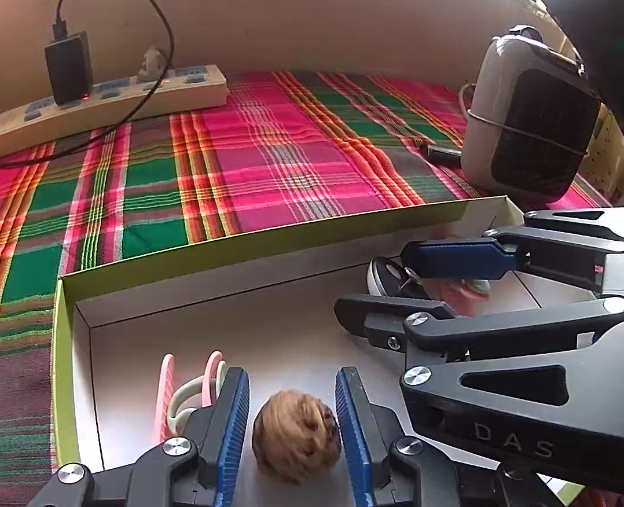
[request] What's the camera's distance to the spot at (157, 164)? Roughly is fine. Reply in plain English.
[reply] About 237 mm from the camera.
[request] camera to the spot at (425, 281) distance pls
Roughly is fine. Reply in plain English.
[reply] 173 mm from the camera.
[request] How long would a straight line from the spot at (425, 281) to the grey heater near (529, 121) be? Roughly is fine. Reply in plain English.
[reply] My estimate is 161 mm.
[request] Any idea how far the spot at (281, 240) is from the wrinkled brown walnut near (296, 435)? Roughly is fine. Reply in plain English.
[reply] Somewhere around 81 mm.
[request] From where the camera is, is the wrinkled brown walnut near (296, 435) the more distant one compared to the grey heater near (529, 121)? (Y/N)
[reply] N
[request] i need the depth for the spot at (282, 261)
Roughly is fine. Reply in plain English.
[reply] 159 mm from the camera.
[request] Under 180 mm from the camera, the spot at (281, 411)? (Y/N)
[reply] Y
